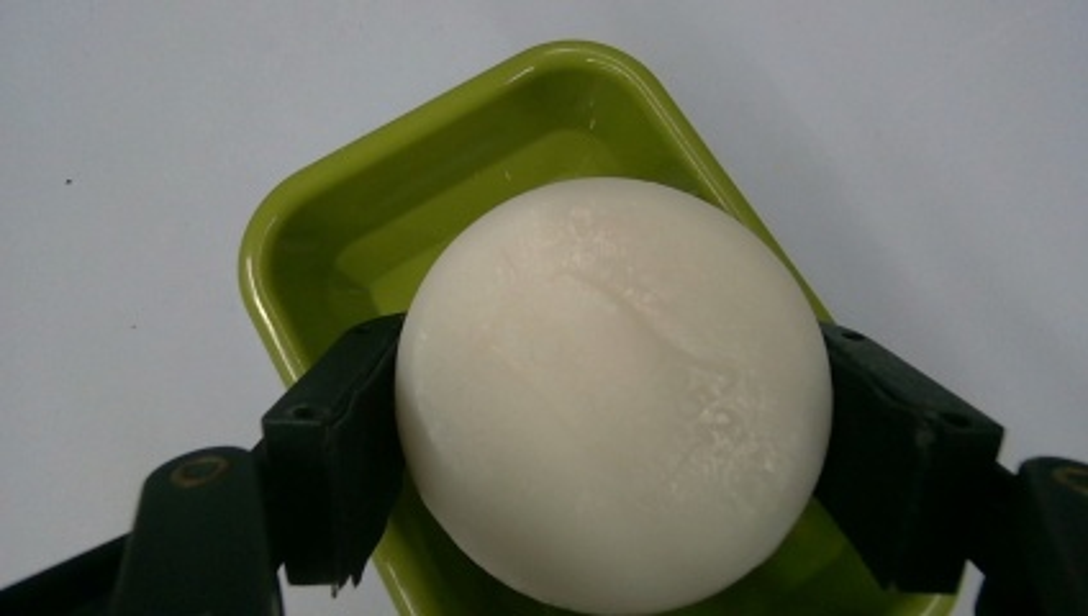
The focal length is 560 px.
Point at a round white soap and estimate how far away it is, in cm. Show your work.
Location: (614, 381)
Edges: (399, 396), (830, 396)
Span in the image = 830 - 399 = 431 px
Real span ≈ 5.9 cm
Depth = focal length * real span / span in the image = 560 * 5.9 / 431 = 7.7 cm
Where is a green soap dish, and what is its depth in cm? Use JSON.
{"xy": [568, 114], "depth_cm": 12.5}
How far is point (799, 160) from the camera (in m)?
0.145
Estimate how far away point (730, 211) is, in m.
0.105
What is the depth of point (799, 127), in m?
0.147
